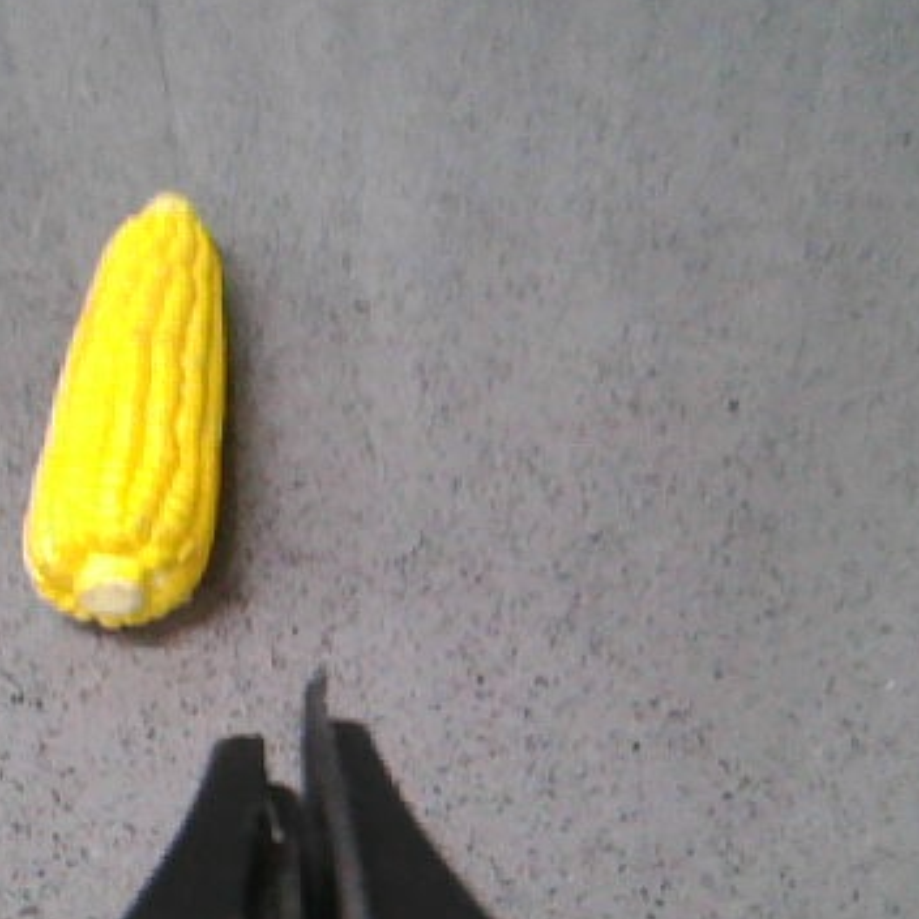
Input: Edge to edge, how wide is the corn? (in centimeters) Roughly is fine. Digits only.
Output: 5
